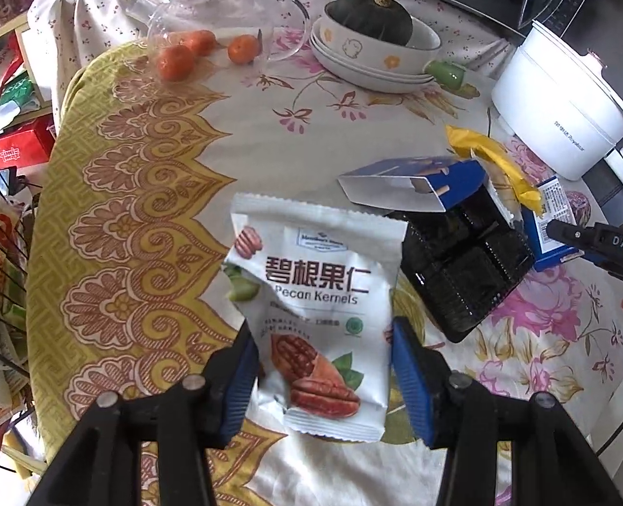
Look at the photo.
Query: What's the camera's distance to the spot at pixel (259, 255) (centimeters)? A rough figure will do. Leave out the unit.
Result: 12
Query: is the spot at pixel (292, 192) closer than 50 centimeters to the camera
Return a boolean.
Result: true
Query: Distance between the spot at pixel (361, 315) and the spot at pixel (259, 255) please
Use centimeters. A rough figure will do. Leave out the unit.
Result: 4
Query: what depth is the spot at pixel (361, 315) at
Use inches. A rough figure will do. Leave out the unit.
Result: 4
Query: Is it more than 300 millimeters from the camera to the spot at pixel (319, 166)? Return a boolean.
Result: false
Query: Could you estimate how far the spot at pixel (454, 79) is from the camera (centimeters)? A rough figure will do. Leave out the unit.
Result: 26
